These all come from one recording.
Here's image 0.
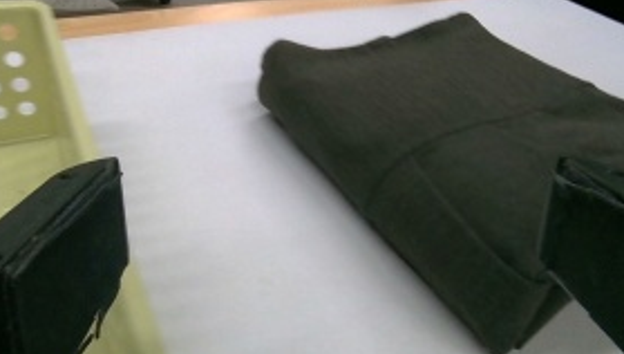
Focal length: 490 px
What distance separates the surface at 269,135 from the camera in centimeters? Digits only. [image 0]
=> 32.1
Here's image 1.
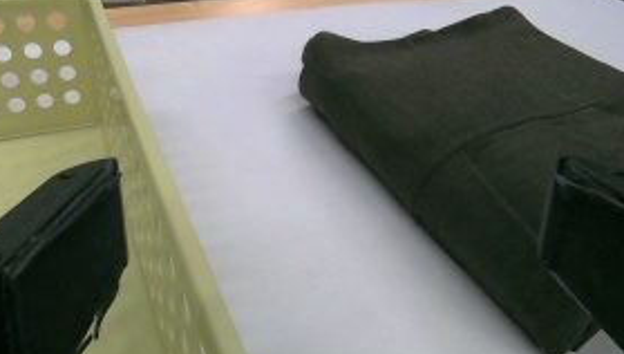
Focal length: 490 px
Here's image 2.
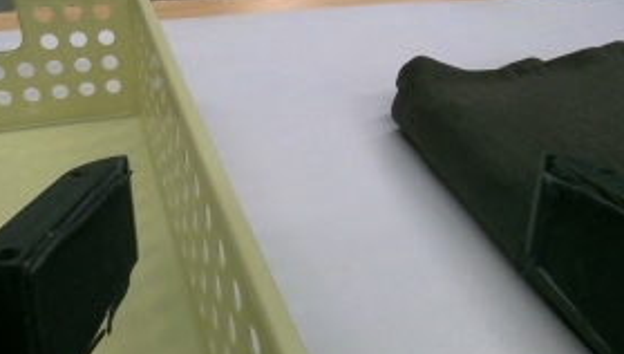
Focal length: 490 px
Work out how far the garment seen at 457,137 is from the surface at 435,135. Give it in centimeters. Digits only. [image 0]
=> 1.1
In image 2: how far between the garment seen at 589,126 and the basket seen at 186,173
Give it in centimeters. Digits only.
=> 24.6
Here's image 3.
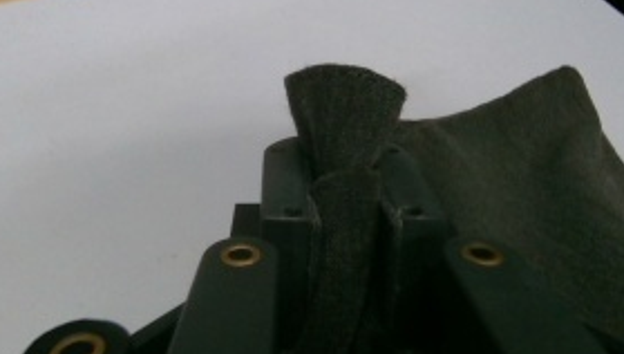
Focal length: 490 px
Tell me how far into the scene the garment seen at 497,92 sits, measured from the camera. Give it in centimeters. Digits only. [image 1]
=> 28.3
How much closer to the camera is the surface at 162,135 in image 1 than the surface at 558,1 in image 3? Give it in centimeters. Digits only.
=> 10.9
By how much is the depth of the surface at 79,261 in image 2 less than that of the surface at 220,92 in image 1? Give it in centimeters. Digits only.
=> 26.6
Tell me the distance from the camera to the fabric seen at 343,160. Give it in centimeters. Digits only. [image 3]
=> 9.7
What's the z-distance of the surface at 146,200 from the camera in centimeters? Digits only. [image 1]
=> 16.5
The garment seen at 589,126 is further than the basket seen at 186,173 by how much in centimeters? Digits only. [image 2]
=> 12.3
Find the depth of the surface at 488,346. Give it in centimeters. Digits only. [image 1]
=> 21.4
